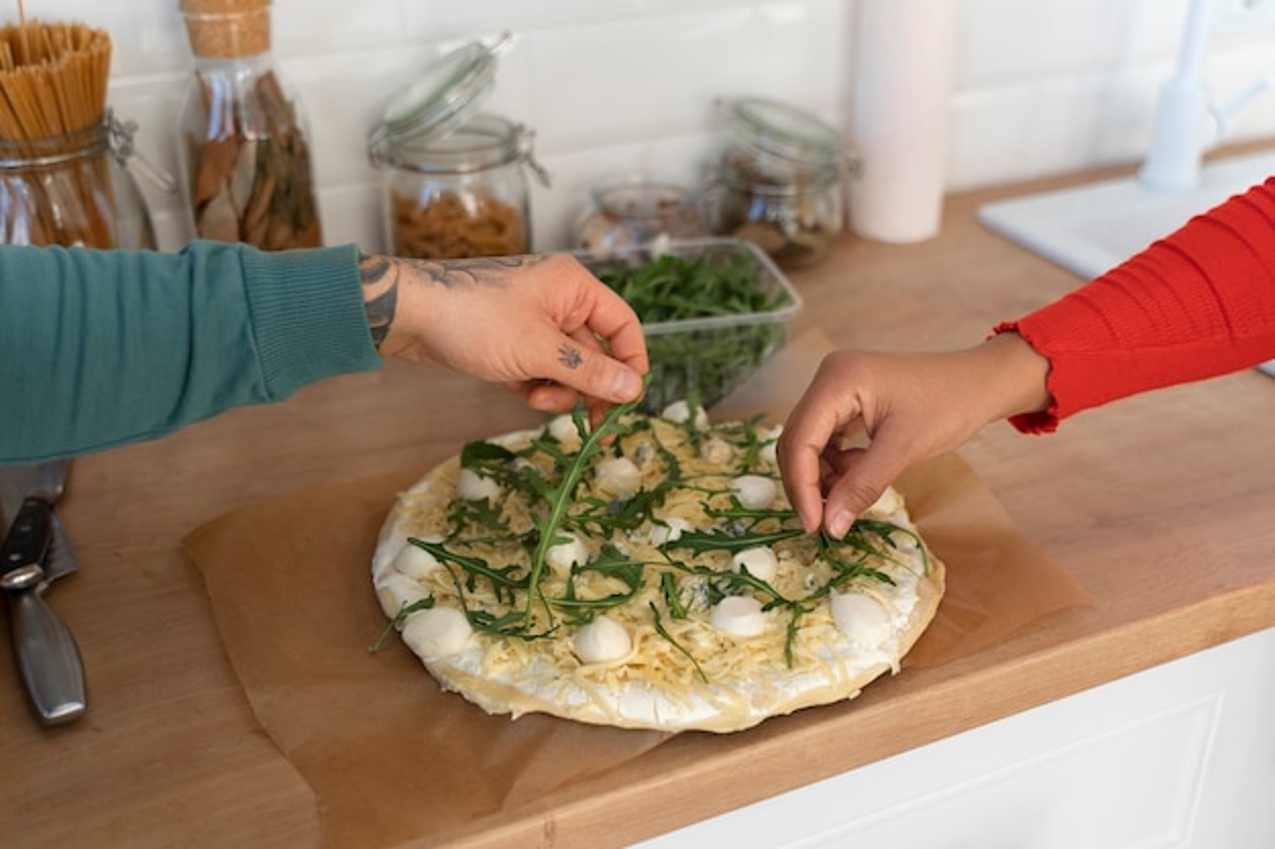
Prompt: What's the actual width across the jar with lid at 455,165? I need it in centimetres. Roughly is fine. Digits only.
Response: 11

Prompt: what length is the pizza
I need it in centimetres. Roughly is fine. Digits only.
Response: 31

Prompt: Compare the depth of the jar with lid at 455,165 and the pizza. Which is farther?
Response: jar with lid

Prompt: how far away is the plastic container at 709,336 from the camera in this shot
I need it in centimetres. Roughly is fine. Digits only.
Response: 135

